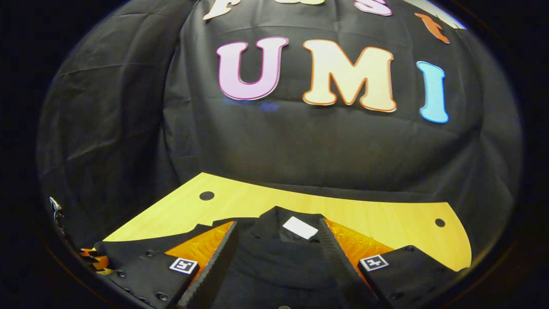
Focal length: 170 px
Which of these two is further from the camera: the point at (x=340, y=271), the point at (x=181, y=83)? -> the point at (x=181, y=83)
Which object lies further away from the lens, the point at (x=169, y=82) or the point at (x=377, y=212)? -> the point at (x=169, y=82)
Is the camera more than 110 centimeters away from the point at (x=195, y=64)? -> no
